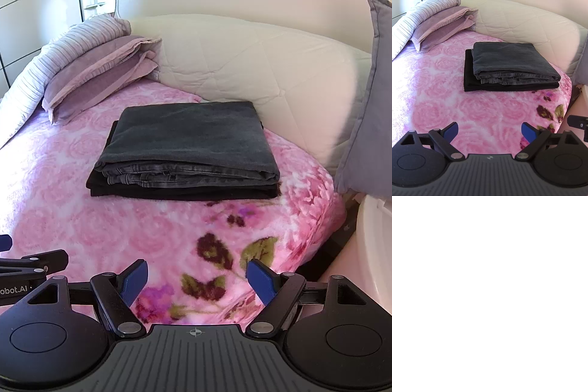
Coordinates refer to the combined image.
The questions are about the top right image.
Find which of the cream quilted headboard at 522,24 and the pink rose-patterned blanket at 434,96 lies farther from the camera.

cream quilted headboard

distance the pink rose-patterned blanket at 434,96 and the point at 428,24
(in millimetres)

488

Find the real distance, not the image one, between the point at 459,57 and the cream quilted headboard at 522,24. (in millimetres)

380

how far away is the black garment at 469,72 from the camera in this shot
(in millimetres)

388

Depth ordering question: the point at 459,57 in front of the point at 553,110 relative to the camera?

No.

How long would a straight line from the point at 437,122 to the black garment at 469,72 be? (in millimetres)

201

